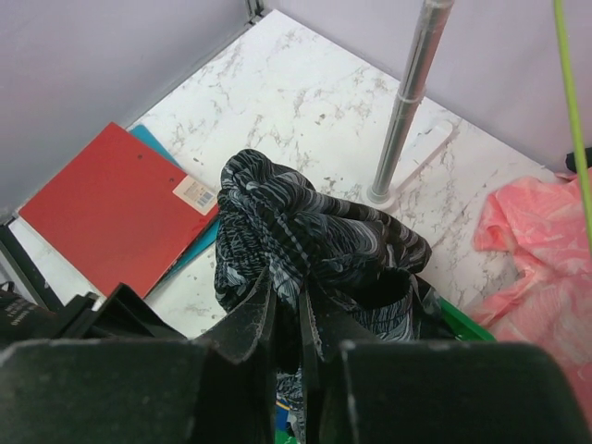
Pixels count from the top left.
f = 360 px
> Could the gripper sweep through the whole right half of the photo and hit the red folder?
no
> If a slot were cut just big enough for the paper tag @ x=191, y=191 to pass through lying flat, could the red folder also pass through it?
no
